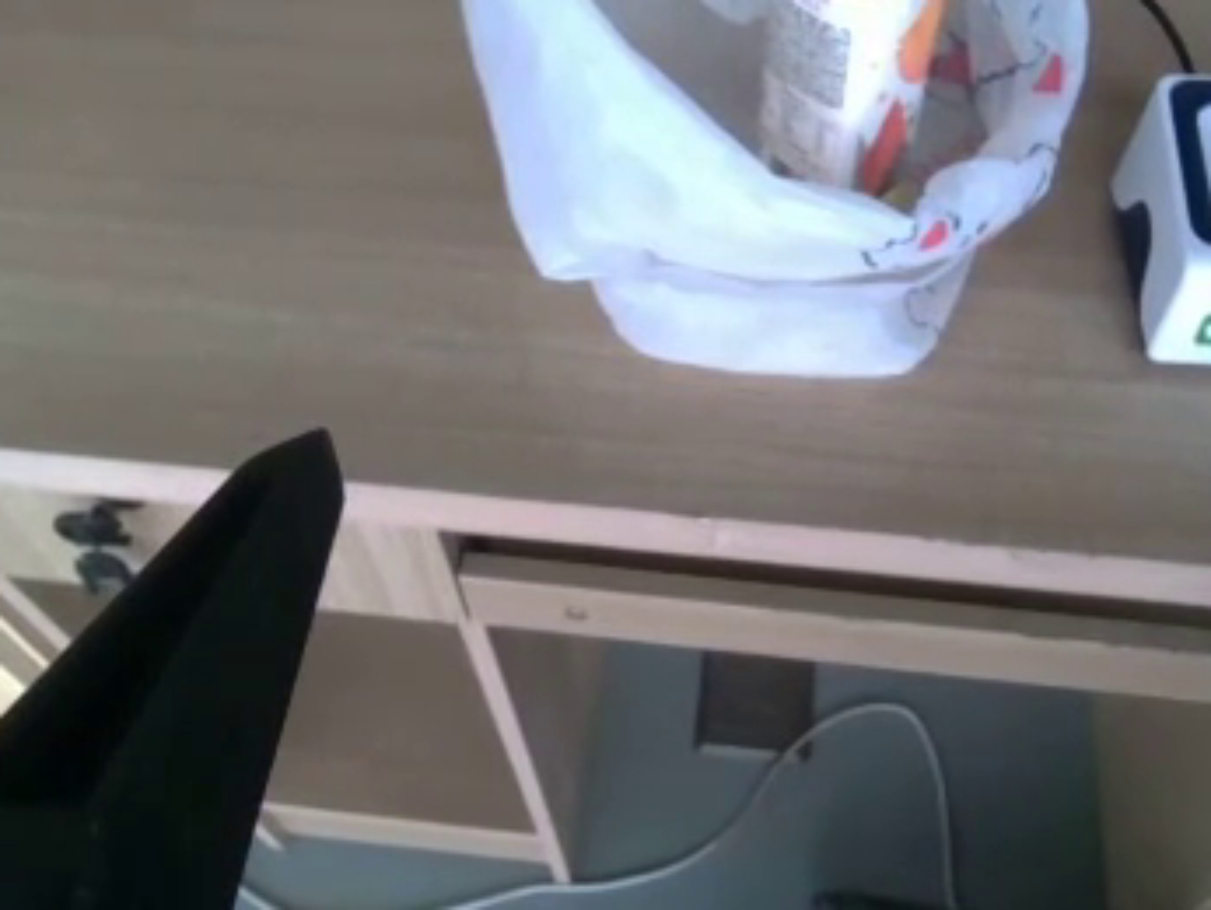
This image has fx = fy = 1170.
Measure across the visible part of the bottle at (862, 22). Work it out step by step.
True span ≈ 6.7 cm
Opposite edges: (771, 9), (937, 33)
Span in the image = √((937 - 771)² + (33 - 9)²) = 168 px
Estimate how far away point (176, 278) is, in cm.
52.1
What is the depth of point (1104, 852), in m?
1.082
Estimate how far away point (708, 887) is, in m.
1.072
